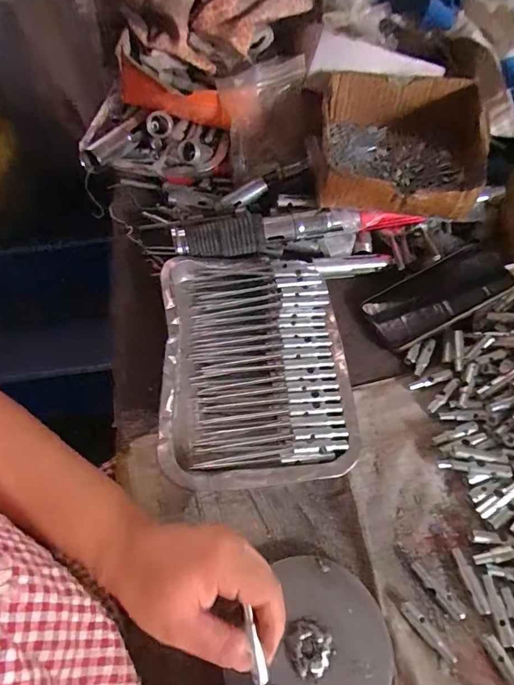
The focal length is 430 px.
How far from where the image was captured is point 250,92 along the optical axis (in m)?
0.520

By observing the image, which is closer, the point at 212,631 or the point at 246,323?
the point at 212,631

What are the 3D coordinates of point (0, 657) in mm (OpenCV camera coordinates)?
(-120, 148, 197)

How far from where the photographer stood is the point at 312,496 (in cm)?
38.8

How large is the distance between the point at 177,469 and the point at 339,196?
1.104ft

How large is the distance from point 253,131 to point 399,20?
221 mm

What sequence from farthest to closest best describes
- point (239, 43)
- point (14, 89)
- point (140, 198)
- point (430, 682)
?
point (14, 89), point (140, 198), point (239, 43), point (430, 682)

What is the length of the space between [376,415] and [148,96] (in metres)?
0.462

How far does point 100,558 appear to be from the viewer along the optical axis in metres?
0.272

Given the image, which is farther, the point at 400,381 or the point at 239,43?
the point at 239,43

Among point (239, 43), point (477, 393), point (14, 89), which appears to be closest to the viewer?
point (477, 393)

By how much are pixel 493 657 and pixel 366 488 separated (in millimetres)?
155

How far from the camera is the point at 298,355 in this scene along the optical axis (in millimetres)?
438

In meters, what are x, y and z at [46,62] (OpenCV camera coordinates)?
(-0.410, -0.543, 0.865)

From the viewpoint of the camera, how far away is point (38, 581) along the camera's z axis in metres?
0.236

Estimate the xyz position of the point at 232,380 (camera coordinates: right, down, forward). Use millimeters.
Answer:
(-24, 40, 435)

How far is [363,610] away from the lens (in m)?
0.339

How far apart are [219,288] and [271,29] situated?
0.334m

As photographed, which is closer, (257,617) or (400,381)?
(257,617)

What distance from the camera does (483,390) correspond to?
0.446 metres

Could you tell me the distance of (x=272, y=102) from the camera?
538 millimetres

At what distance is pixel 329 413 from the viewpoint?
0.406 m

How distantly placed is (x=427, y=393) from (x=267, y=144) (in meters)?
0.370
